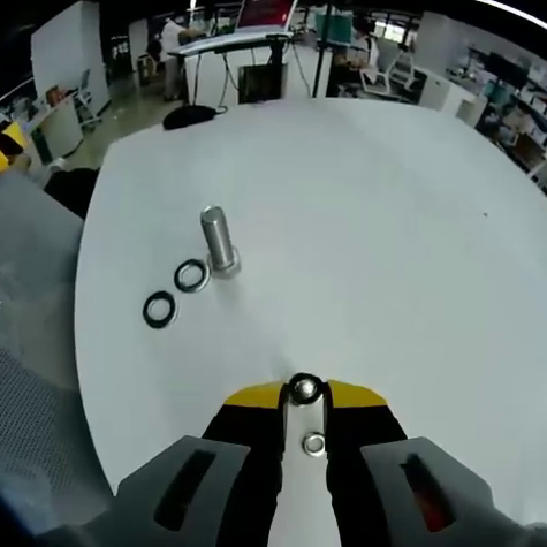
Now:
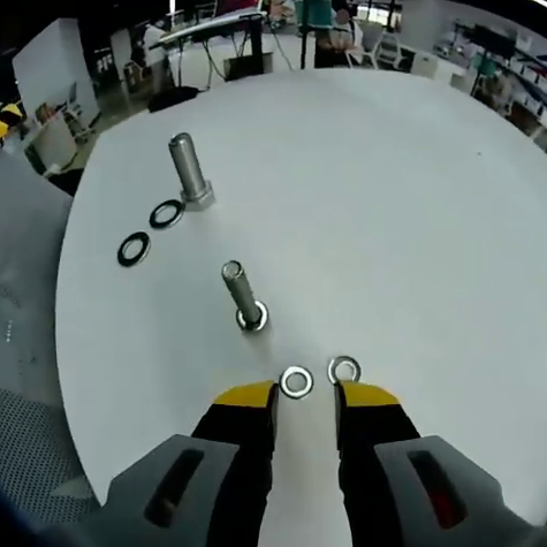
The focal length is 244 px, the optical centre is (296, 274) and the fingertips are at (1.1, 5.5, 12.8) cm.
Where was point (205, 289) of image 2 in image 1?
[236, 363]
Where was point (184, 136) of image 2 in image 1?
[217, 212]
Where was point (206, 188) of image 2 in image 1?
[234, 257]
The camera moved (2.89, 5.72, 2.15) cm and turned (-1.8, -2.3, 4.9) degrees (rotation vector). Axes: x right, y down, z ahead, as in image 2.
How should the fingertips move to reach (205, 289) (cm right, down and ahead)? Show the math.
In image 1: (236, 363)
Lens distortion: too large to triangulate
Depth ≈ 15.8 cm
Right of the camera ≈ -6.2 cm
Down from the camera ≈ 1.0 cm
Offset = (right, down, depth) − fingertips = (-6.2, 1.0, 15.8) − (1.1, 5.5, 12.8) = (-7.3, -4.5, 3.0) cm
Between the fingers? no
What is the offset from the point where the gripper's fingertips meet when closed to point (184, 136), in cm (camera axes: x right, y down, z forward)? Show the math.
In image 1: (217, 212)
Lens distortion: too large to triangulate
Depth ≈ 14.4 cm
Right of the camera ≈ -8.2 cm
Down from the camera ≈ -10.1 cm
Offset = (right, down, depth) − fingertips = (-8.2, -10.1, 14.4) − (1.1, 5.5, 12.8) = (-9.3, -15.6, 1.6) cm
Between the fingers? no
